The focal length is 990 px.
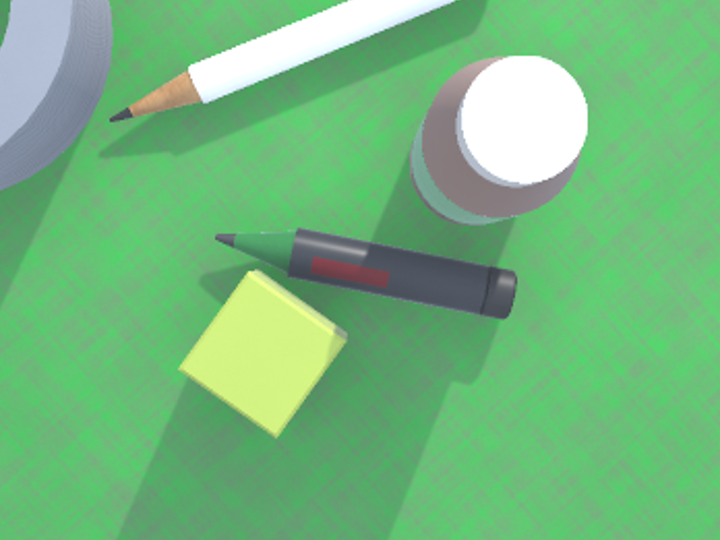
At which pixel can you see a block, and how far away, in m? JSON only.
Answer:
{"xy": [263, 352], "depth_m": 0.301}

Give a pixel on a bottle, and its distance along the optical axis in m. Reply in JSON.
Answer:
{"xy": [499, 139], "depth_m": 0.231}

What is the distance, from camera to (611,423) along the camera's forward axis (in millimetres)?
339

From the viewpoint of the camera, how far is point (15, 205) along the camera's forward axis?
0.337 metres

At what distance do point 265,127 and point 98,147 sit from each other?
0.186 feet

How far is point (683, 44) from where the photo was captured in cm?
33.8

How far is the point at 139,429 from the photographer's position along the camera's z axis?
338 mm

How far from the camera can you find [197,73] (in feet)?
1.065

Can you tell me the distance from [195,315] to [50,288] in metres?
0.049

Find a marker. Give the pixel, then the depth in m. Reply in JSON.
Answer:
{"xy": [383, 270], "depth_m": 0.321}

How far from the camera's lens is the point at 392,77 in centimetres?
33.8

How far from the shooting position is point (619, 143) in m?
0.338

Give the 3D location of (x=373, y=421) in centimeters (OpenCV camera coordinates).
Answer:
(0.5, 5.2, 33.9)

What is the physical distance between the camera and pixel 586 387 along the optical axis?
339mm

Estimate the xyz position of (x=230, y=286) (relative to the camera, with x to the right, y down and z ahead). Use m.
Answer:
(-0.044, 0.006, 0.338)
